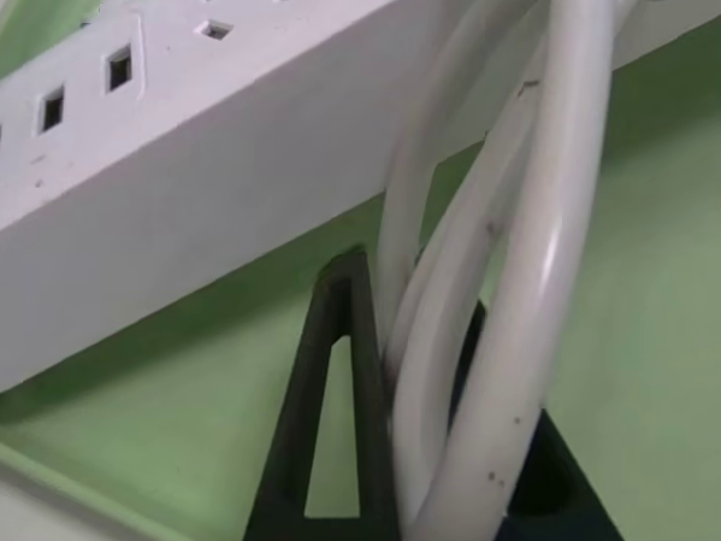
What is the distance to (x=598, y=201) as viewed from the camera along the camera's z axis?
149 mm

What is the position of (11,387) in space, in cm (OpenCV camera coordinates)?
(-6.7, 2.2, 14.4)

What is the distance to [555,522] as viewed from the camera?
0.080 metres

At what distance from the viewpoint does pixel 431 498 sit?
0.244 feet

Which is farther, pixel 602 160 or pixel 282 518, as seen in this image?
pixel 602 160

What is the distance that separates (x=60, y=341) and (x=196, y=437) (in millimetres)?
32

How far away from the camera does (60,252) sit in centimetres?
12.3

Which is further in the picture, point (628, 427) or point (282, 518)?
point (628, 427)

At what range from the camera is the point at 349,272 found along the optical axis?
0.124 meters

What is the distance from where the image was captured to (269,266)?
0.519 ft

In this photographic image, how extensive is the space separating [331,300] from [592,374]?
0.051 m

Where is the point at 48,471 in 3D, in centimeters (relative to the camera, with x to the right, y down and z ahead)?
(-5.9, 3.8, 14.2)

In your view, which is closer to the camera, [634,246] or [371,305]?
[371,305]

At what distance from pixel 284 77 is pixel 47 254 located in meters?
0.048

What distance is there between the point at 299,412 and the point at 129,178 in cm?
4.7

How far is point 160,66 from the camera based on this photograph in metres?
0.121

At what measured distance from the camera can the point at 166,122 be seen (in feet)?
0.373
